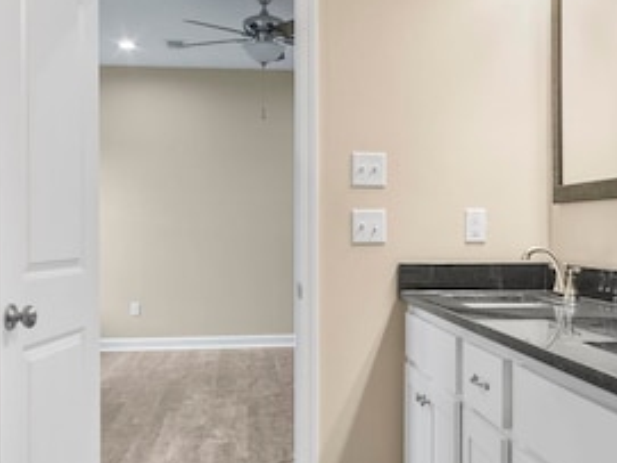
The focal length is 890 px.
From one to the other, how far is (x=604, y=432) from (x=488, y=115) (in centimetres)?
185

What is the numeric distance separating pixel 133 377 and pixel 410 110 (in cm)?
410

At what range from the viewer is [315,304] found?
283 centimetres

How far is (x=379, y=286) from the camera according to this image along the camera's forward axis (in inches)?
113

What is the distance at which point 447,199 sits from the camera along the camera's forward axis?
9.51 ft

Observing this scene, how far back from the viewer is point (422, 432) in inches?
98.8

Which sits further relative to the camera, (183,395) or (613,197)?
(183,395)

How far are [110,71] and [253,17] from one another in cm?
225

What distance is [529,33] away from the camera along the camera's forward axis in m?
2.95

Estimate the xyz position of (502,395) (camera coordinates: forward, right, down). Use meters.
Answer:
(1.73, 0.39, 0.33)

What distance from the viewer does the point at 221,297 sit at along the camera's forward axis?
7890 mm

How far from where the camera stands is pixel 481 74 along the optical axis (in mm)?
2937

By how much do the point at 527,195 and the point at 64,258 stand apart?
1.47 m

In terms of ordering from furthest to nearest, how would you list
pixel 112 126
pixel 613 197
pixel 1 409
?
pixel 112 126 > pixel 613 197 > pixel 1 409

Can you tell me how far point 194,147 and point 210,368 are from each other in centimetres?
212

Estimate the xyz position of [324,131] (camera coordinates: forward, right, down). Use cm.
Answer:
(286, 5, -31)

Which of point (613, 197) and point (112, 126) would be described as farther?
point (112, 126)

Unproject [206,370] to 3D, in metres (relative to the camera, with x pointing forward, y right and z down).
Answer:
(6.67, -0.76, 1.05)

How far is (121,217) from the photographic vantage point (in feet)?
25.8

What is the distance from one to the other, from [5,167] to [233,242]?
5.81 meters

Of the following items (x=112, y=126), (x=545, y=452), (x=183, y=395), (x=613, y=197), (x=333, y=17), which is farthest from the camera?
(x=112, y=126)

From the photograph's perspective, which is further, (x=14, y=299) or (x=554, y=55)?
(x=554, y=55)

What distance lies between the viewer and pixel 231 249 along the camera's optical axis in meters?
7.92
